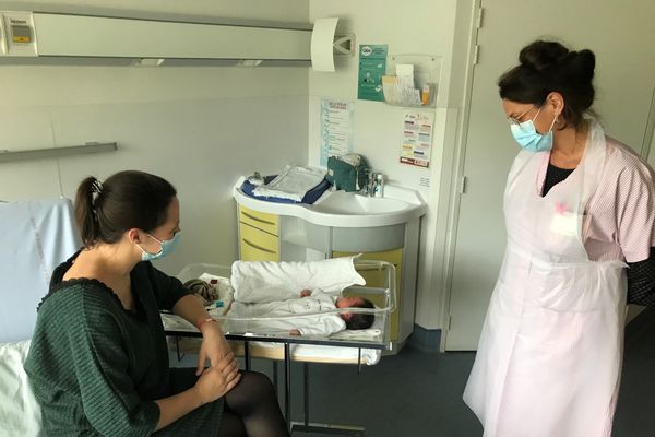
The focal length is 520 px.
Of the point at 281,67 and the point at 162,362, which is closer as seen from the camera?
the point at 162,362

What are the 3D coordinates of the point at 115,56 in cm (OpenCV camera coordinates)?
(-89, -68, 221)

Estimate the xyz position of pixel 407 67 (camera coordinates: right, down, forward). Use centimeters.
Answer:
(38, -72, 250)

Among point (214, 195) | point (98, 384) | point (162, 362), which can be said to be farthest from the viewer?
point (214, 195)

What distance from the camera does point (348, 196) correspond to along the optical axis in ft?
9.50

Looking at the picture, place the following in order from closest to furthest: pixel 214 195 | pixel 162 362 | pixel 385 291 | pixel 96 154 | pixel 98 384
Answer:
pixel 98 384 → pixel 162 362 → pixel 385 291 → pixel 96 154 → pixel 214 195

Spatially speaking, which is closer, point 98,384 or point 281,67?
point 98,384

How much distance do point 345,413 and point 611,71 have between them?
201cm

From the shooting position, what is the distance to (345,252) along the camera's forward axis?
2.60 metres

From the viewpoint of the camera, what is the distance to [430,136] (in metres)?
2.58

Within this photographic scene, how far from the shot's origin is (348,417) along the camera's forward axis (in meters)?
2.36

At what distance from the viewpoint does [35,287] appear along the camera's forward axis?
170cm

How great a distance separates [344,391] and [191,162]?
1.39m

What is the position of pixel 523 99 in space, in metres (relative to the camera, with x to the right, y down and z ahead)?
(0.55, -0.33, 1.48)

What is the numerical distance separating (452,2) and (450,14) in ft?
0.17

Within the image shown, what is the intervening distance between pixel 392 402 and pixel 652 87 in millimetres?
1958

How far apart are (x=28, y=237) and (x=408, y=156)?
1.76 m

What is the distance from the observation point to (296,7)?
9.56 feet

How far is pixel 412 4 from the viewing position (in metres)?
2.52

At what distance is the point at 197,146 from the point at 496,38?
155cm

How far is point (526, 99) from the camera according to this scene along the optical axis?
1469mm

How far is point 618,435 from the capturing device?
231 cm

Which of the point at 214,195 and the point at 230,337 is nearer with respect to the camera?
the point at 230,337
